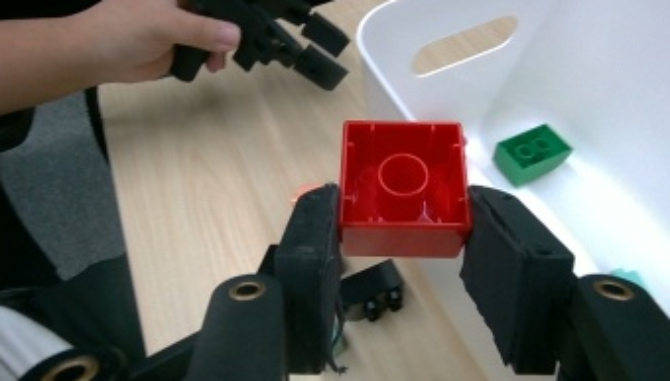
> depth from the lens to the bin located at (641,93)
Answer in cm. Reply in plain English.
Depth: 26.3 cm.
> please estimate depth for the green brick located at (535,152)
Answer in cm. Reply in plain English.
I'd say 31.1 cm.
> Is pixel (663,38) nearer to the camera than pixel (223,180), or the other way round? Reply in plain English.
Pixel (663,38) is closest.
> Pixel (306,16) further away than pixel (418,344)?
Yes
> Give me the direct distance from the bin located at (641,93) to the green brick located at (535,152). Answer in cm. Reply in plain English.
Best guess: 7.7 cm.
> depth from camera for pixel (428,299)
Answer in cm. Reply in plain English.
Looks like 28.5 cm.
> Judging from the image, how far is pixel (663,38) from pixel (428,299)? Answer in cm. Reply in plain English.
Looks like 21.4 cm.
